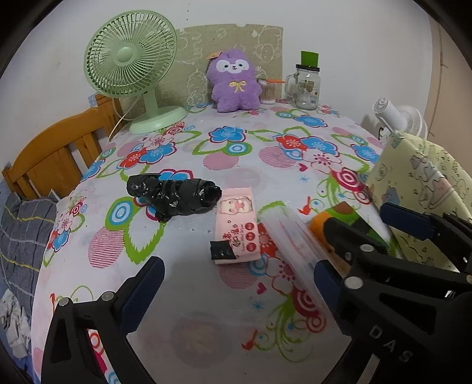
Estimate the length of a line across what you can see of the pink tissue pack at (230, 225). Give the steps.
Real size ~ 3.8 cm
Endpoints: (216, 227), (256, 223)
Size in pixels = sqrt((256 - 216)**2 + (227 - 223)**2) = 40 px
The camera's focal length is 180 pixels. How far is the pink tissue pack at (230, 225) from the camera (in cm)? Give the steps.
Depth = focal length * real size / size in pixels = 180 * 3.8 / 40 = 17.1 cm
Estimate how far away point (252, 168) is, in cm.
24.8
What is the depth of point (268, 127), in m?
0.353
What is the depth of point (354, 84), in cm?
51.7
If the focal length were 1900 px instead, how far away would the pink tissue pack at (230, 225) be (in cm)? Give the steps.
Depth = focal length * real size / size in pixels = 1900 * 3.8 / 40 = 180.5 cm
